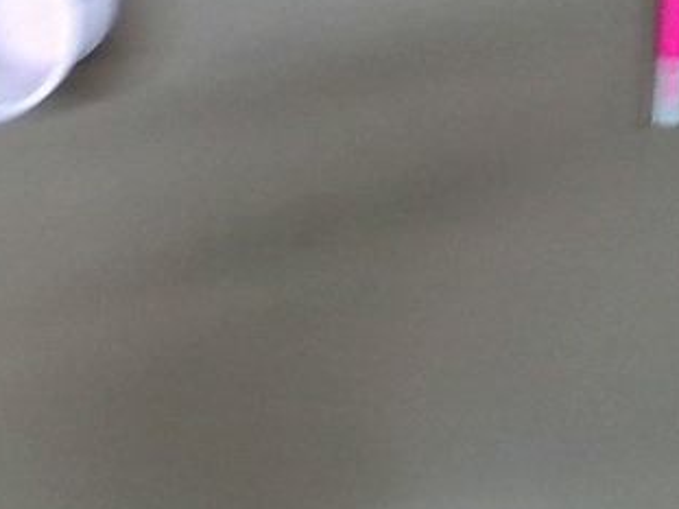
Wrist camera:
**For this image, determine the depth of the surface at (64, 276).
Options: 48.0 cm | 34.0 cm**
48.0 cm

**Next, the distance between the surface at (479, 335) and the surface at (509, 234).
Options: 2.0 cm | 3.0 cm | 6.6 cm | 4.4 cm**
6.6 cm

**Give the depth of the surface at (9, 352) relative to the camera.
Options: 35.1 cm | 49.8 cm**
49.8 cm

